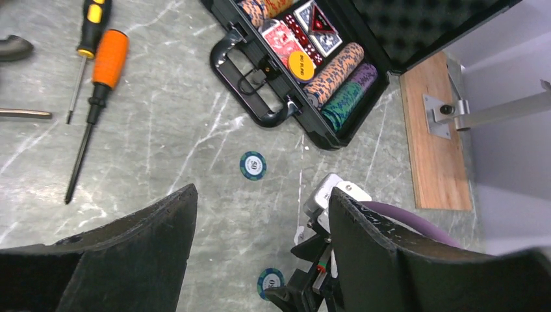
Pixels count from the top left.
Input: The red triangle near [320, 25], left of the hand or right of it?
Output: right
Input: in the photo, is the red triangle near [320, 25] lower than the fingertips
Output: no
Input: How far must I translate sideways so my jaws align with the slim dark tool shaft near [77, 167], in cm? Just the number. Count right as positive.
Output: -18.8
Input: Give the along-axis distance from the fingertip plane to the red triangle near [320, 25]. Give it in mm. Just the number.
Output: 401
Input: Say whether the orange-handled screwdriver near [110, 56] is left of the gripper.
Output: yes
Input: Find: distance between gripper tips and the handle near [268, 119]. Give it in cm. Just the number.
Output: 25.1
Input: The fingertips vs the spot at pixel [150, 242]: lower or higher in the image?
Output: higher
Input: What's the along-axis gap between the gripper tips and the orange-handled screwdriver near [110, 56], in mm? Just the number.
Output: 182
